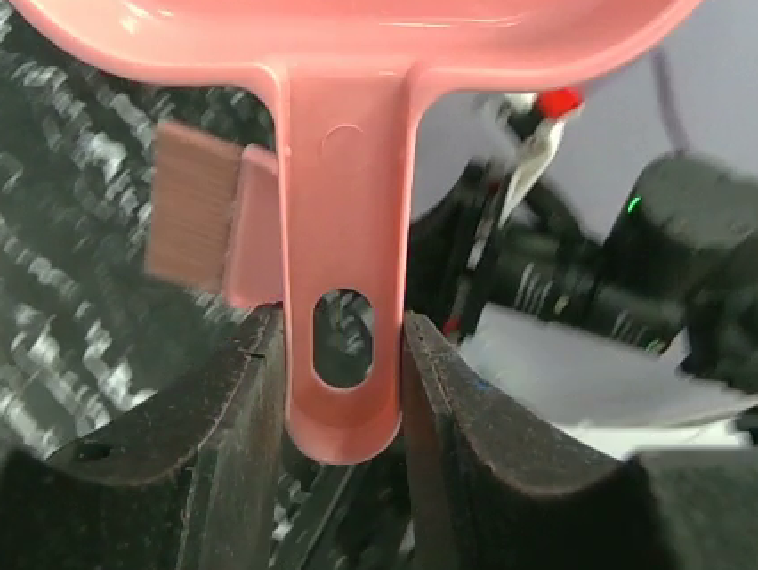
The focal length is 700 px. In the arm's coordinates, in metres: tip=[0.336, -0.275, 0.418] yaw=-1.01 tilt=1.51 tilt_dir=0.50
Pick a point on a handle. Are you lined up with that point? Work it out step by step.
Handle: pixel (342, 122)
Spot straight below the gripper: (342, 327)
Gap right in the picture ≈ -0.028 m
Gap up in the picture ≈ 0.023 m
Picture right, in the arm's axes = (cos(yaw), sin(yaw)) = (cos(-1.01), sin(-1.01)) = (0.532, -0.847)
Picture up, in the arm's axes = (-sin(yaw), cos(yaw)) = (0.847, 0.532)
Move = gap right * picture right + gap up * picture up = -0.028 * (0.532, -0.847) + 0.023 * (0.847, 0.532) = (0.005, 0.036) m
New position = tip + move = (0.336, -0.275) + (0.005, 0.036) = (0.341, -0.239) m
Length of the move = sqrt(0.005^2 + 0.036^2) = 0.036 m
Lined up (within 0.02 m)? 0.036 >= 0.02, so no
